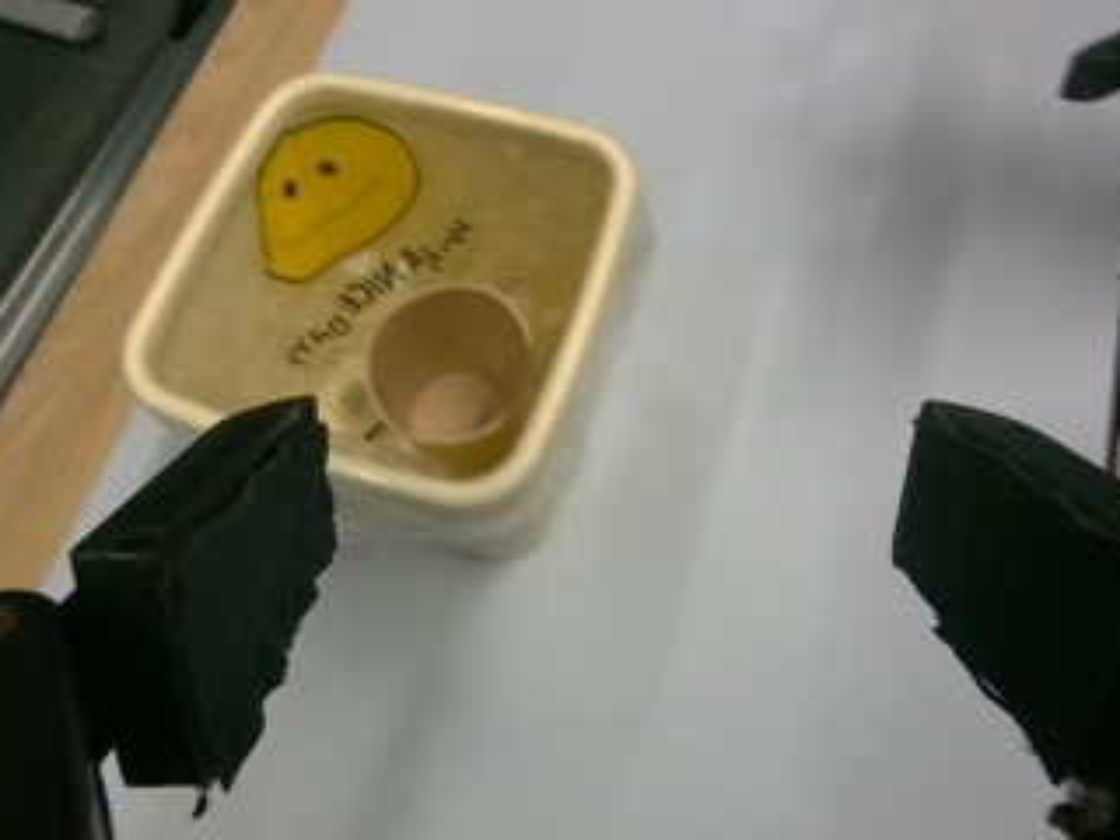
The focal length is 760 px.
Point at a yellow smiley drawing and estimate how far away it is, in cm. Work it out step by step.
Location: (337, 176)
Edges: (263, 227), (399, 141)
Size in the image = √((399 − 263)² + (227 − 141)²) = 161 px
Real size ≈ 7.1 cm
Distance from the camera = focal length × real size / size in the image = 760 × 7.1 / 161 = 33.5 cm
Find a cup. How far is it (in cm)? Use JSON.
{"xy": [453, 341], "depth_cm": 37.2}
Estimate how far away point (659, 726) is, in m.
0.353
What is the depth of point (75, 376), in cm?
46.6
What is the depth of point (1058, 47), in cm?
46.1
